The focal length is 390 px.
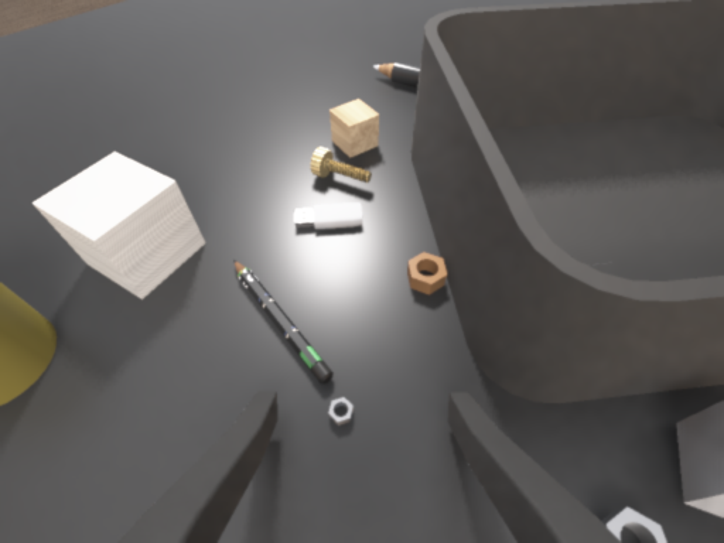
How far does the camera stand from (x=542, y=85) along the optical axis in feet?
0.924

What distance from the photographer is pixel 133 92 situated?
35.0cm

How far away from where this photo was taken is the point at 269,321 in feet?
0.677

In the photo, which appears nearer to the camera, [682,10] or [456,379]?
[456,379]

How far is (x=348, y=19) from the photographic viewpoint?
0.444 metres

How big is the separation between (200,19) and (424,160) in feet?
1.213

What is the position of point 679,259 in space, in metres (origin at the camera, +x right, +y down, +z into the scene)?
(0.182, -0.007, 0.225)

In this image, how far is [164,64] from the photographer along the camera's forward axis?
0.382 m

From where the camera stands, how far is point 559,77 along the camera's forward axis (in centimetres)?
27.8

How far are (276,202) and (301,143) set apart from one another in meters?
0.067

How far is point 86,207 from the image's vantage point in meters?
0.191

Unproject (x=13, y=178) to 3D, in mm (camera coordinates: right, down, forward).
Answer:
(-247, -66, 279)

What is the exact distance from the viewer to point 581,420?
0.174 meters

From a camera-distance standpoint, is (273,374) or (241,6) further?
(241,6)

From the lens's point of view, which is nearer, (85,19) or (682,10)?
(682,10)

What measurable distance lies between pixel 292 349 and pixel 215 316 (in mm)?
47

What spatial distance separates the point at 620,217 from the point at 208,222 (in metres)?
0.259
